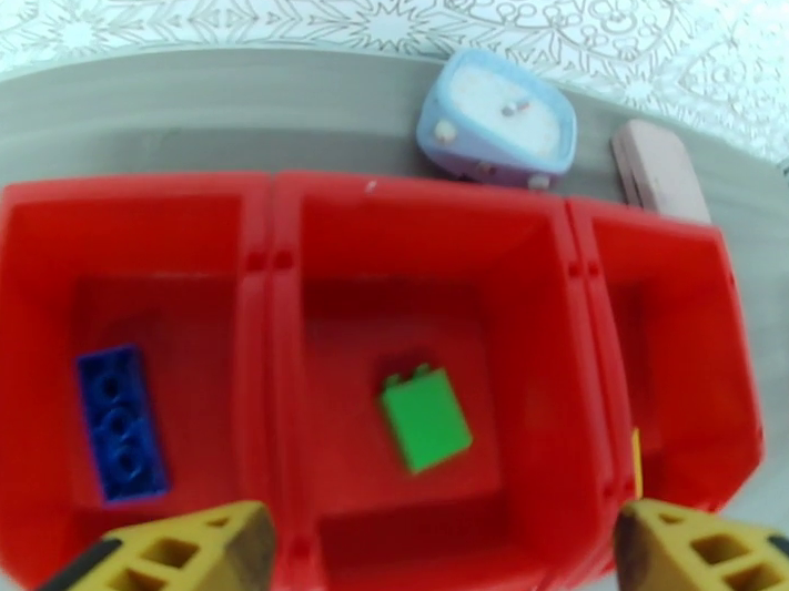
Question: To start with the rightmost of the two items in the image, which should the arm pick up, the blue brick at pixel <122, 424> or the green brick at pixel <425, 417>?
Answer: the green brick

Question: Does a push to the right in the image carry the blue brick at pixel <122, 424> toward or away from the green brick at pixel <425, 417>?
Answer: toward

